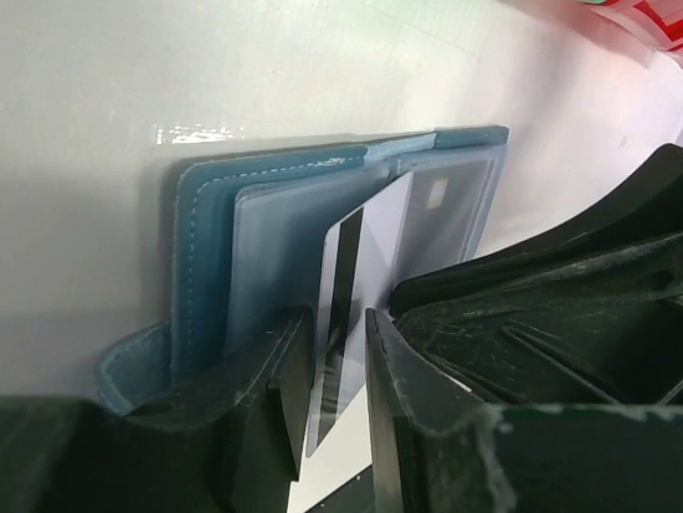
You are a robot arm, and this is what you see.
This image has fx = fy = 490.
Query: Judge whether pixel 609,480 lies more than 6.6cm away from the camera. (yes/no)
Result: no
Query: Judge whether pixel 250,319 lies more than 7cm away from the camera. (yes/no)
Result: yes
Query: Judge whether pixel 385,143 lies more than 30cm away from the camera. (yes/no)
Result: no
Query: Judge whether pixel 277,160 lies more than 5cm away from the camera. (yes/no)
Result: yes
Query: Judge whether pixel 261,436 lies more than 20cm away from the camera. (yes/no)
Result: no
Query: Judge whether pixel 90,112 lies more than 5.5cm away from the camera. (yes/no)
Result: yes
